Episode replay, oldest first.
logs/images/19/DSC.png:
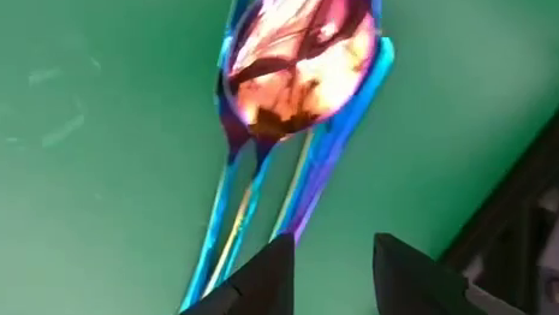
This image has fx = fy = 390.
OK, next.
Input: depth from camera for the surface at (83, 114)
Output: Around 14.5 cm
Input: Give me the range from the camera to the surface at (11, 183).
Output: Around 15.7 cm
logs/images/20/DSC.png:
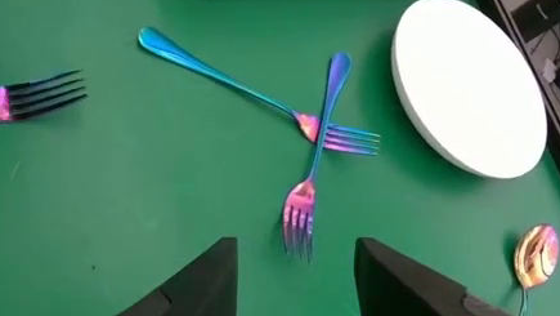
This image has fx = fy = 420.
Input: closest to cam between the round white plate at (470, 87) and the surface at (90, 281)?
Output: The surface at (90, 281)
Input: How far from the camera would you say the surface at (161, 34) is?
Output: Around 30.8 cm
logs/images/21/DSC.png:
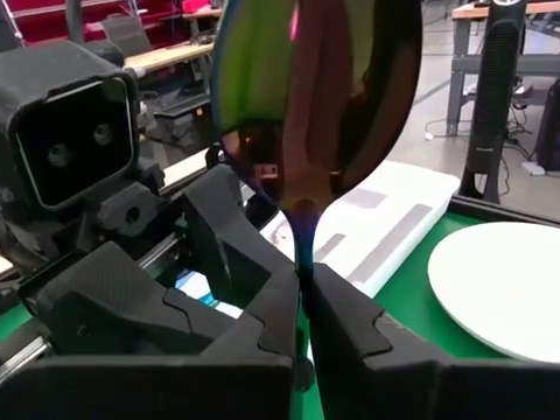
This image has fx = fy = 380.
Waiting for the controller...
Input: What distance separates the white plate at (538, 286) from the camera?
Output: Around 39.1 cm
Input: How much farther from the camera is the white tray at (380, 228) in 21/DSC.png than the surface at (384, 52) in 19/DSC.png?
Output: 35.8 cm
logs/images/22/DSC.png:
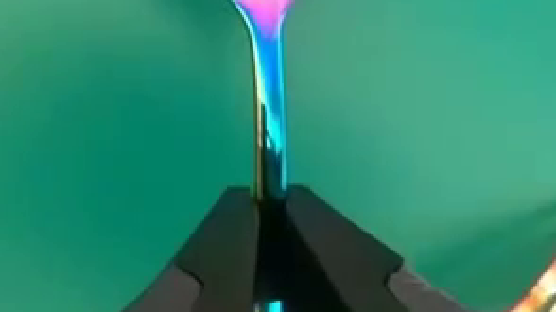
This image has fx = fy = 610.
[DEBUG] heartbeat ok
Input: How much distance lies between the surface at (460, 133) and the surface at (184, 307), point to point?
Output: Around 9.0 cm
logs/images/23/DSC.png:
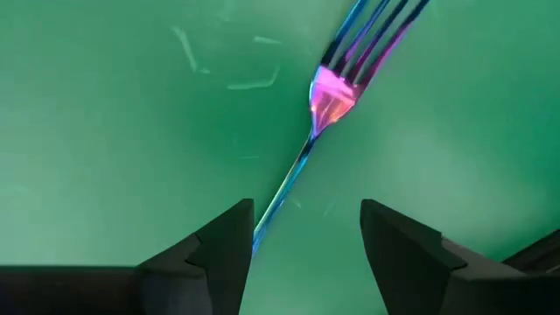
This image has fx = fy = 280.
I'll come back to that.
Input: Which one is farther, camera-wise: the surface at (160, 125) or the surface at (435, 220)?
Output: The surface at (435, 220)
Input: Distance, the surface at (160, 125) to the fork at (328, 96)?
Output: Around 7.5 cm
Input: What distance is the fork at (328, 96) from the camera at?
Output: Around 12.3 cm
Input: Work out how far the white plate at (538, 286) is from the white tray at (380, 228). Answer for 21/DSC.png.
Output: Around 17.6 cm
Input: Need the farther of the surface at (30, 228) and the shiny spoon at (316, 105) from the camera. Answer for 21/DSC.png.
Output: The surface at (30, 228)
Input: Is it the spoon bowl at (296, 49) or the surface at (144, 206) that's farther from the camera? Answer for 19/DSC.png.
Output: The surface at (144, 206)
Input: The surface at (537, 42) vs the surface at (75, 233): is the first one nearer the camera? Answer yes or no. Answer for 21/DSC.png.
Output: No
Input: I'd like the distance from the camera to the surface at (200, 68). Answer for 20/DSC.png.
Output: Around 31.3 cm
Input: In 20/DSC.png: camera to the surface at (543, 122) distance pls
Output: Around 44.2 cm
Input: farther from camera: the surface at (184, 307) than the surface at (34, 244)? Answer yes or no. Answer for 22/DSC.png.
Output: No
